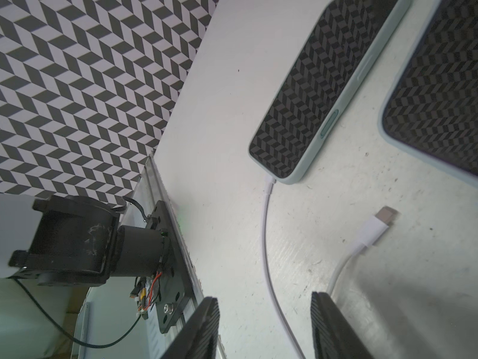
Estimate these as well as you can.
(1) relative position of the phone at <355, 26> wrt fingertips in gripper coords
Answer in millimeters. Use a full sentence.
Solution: For the tool tip to get to the phone at <355, 26>, move it 74 mm right, 118 mm up and 112 mm forward.
